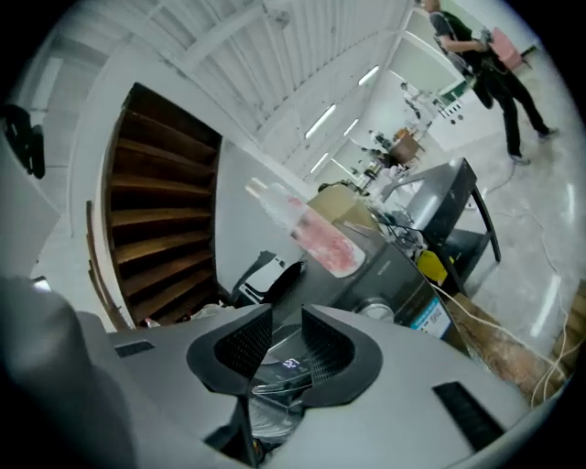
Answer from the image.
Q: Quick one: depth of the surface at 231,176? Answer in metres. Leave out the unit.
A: 1.60
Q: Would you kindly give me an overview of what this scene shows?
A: This is a wide, fisheye view of a bright indoor workspace with white walls, a ribbed white ceiling and strip lights. A gripper with black jaws is in the foreground, with a translucent bottle-shaped object with reddish contents beyond it and a dark wooden slatted structure to the left. A person in dark clothes stands at the upper right, near cluttered tables and loose cables on a shiny floor.
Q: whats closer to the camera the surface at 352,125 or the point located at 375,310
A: point located at 375,310
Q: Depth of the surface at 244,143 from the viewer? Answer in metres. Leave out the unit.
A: 1.71
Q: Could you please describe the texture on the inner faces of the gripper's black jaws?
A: The inner faces of the black jaws have a fine, grid-like texture of small raised bumps.
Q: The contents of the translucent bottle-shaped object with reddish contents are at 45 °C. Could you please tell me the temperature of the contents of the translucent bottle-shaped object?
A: The contents of the translucent bottle-shaped object are at 45 °C.
